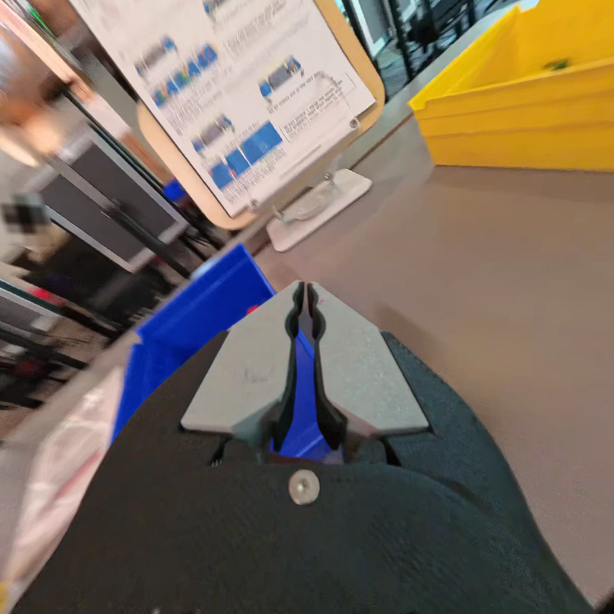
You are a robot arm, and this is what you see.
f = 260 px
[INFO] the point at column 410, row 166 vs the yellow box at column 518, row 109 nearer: the yellow box at column 518, row 109
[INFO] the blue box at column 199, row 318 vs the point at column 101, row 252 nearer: the blue box at column 199, row 318
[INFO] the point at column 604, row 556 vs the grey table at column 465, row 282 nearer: the point at column 604, row 556
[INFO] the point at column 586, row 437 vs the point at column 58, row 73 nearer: the point at column 586, row 437
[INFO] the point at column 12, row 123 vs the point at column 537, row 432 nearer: the point at column 537, row 432
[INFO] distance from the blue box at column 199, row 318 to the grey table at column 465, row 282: 37 centimetres
